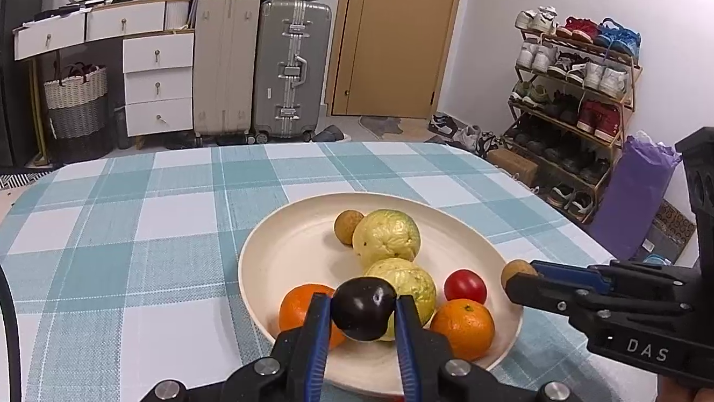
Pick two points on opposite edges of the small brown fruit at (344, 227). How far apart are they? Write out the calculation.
Real size: about 3.0 cm
Edges: (339, 240), (353, 210)
Size in the image = sqrt((353 - 339)^2 + (240 - 210)^2) = 33 px
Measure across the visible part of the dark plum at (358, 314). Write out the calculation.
Real size: about 2.5 cm
Edges: (349, 338), (373, 277)
Size in the image = sqrt((373 - 349)^2 + (338 - 277)^2) = 66 px
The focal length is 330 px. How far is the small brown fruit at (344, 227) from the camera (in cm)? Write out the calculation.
Depth = focal length * real size / size in the image = 330 * 3.0 / 33 = 30.0 cm
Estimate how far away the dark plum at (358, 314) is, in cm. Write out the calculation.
Depth = focal length * real size / size in the image = 330 * 2.5 / 66 = 12.5 cm
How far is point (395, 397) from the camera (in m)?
0.166
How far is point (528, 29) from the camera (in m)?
1.599
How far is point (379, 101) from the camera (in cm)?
250.2
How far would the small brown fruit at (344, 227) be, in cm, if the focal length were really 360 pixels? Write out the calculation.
Depth = focal length * real size / size in the image = 360 * 3.0 / 33 = 32.7 cm
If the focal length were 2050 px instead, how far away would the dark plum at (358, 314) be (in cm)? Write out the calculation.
Depth = focal length * real size / size in the image = 2050 * 2.5 / 66 = 77.7 cm
